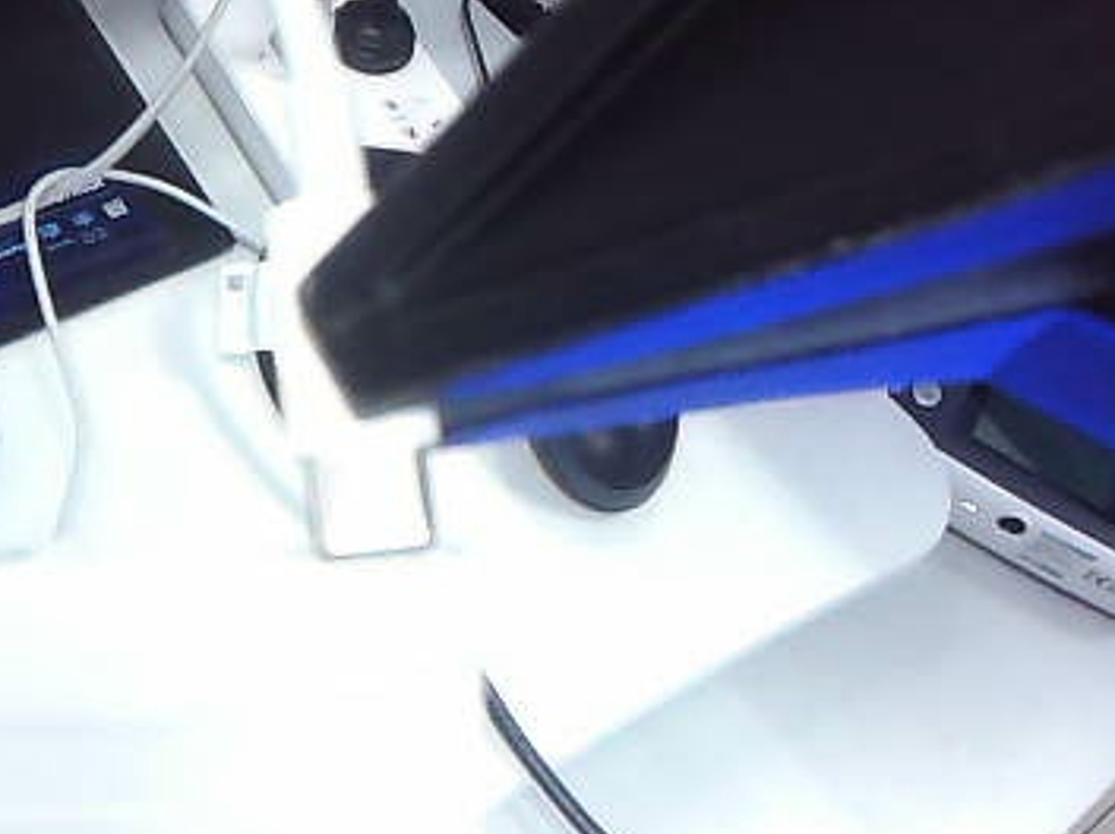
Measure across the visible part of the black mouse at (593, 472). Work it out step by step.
Actual span ≈ 4.3 cm
Edge pixels: (553, 480), (668, 460)
Span in pixels = √((668 - 553)² + (480 - 460)²) = 117 px
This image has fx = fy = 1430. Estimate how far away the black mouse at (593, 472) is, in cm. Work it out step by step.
Distance = focal length × actual span / span in pixels = 1430 × 4.3 / 117 = 52.6 cm
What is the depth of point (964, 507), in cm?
60.5
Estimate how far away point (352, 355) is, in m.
0.105
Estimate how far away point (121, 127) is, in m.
0.568
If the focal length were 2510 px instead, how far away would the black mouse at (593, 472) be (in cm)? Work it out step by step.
Distance = focal length × actual span / span in pixels = 2510 × 4.3 / 117 = 92.2 cm
